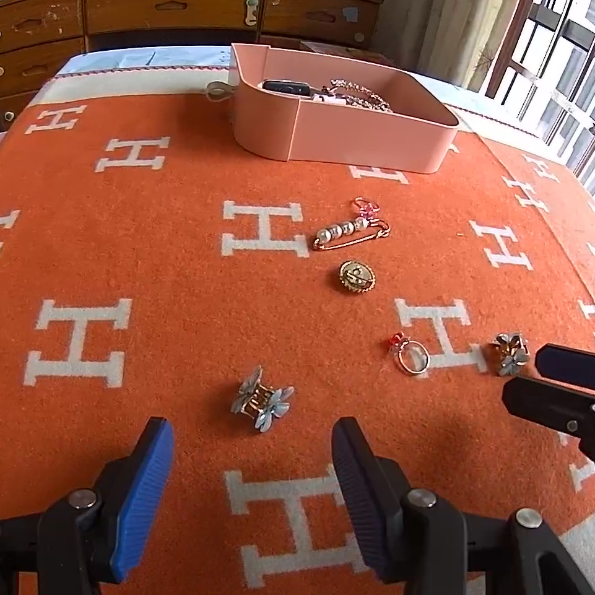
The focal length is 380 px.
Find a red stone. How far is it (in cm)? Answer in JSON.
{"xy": [412, 356], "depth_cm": 16.7}
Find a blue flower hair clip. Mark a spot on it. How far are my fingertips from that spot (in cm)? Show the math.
Where the fingertips would meet: at (253, 419), depth ≈ 13.1 cm
Blue flower hair clip: at (260, 400), depth ≈ 14.0 cm
Ahead = object depth - fingertip depth = 14.0 - 13.1 = 0.9 cm
Right of the fingertips ≈ 0.3 cm
Down from the fingertips ≈ -0.5 cm
Distance = sqrt(ahead^2 + right^2 + down^2) = sqrt(0.9^2 + 0.3^2 + (-0.5)^2) = 1.1 cm
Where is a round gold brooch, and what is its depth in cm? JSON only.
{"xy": [356, 277], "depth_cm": 18.6}
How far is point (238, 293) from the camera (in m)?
0.177
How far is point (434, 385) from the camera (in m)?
0.160
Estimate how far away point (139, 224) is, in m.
0.197
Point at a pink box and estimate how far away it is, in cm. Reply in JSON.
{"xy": [356, 143], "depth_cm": 23.9}
